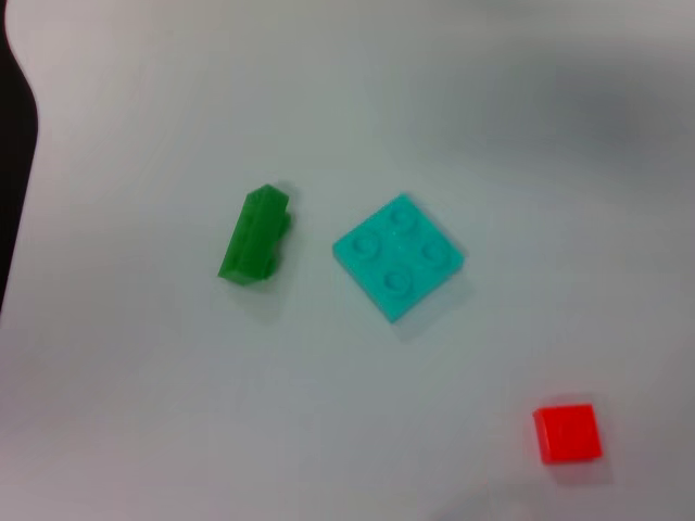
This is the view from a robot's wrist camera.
The depth of the teal flat block at (399, 255) is 21.6 cm.
The green block at (253, 234) lies at roughly 21.4 cm from the camera.
From the viewpoint of this photo, the surface at (146, 379) is 21.1 cm away.
Relative to the camera, the surface at (116, 147) sits at a depth of 24.1 cm.
The distance between the camera and the surface at (24, 32) comes out to 26.2 cm.
As far as I can tell, the surface at (428, 67) is 24.7 cm from the camera.
The surface at (450, 164) is at a depth of 23.3 cm.
Comparing the surface at (640, 492) with the surface at (86, 213), the nearer to the camera is the surface at (640, 492).
